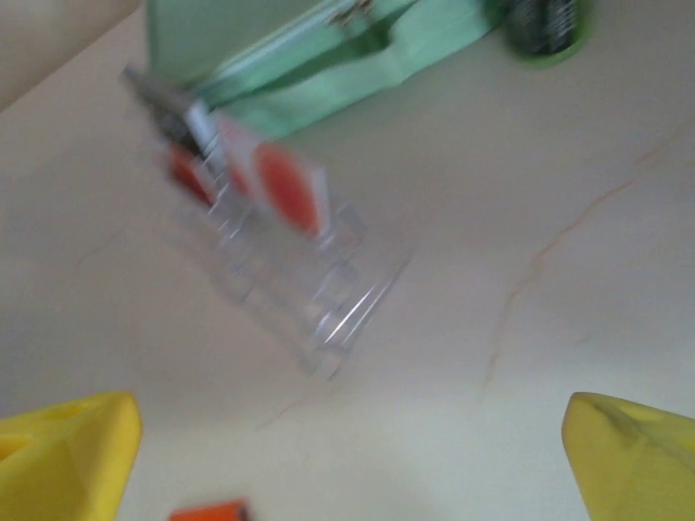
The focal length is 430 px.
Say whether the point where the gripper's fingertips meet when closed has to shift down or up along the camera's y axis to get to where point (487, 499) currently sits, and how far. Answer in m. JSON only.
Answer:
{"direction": "down", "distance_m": 0.095}

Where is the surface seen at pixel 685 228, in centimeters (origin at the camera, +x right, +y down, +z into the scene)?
(17.0, -1.6, 21.1)

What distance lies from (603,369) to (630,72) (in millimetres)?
165

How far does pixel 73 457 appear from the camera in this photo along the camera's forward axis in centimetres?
7.3

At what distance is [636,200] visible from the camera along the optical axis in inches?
8.78

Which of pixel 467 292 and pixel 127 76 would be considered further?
pixel 127 76

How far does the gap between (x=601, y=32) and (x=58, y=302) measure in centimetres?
53.2

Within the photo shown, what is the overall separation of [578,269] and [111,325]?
393 mm

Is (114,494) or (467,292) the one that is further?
(467,292)

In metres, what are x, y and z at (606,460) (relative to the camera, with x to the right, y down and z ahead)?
(0.049, 0.038, 0.080)

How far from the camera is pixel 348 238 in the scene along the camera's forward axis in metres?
0.300

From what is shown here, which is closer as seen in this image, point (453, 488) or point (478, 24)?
point (453, 488)

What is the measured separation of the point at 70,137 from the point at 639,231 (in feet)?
1.912

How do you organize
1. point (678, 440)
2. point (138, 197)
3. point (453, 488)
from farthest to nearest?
point (138, 197)
point (453, 488)
point (678, 440)

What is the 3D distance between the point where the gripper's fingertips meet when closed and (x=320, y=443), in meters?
0.204

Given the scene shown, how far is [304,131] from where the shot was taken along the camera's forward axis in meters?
0.339

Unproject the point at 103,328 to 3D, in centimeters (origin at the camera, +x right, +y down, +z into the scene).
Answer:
(-23.2, 6.5, 40.7)

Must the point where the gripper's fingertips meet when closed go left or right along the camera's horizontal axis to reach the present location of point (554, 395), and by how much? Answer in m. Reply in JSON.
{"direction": "right", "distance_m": 0.108}

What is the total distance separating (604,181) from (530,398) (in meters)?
0.125

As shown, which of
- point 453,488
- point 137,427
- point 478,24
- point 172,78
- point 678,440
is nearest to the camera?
point 678,440

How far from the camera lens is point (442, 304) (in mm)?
260

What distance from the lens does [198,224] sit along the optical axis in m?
0.375

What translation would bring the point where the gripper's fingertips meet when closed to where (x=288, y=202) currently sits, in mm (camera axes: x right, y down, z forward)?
(-31, -64, 128)

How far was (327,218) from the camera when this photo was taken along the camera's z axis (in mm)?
212

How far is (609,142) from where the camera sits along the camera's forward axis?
235mm

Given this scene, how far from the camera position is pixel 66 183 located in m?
0.494

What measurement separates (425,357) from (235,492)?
0.560ft
